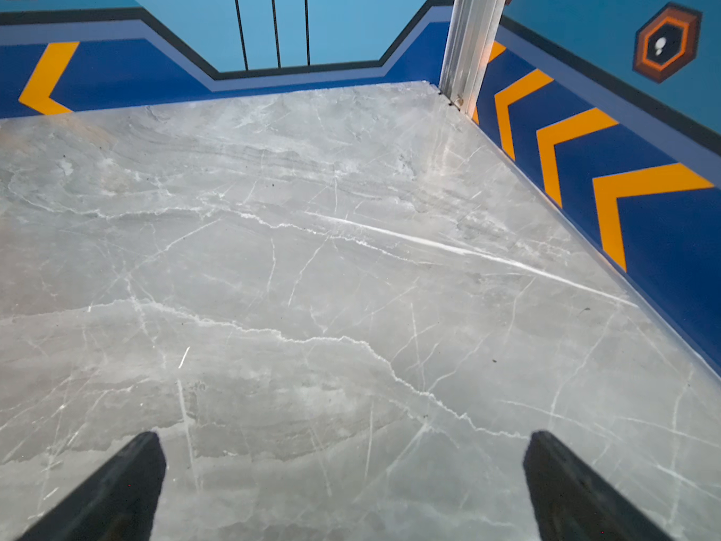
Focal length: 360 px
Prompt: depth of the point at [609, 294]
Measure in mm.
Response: Its depth is about 243 millimeters.

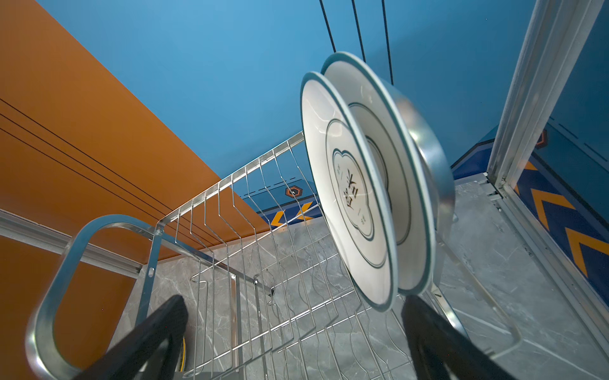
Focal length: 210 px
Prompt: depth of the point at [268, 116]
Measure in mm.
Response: Its depth is about 387 millimeters.

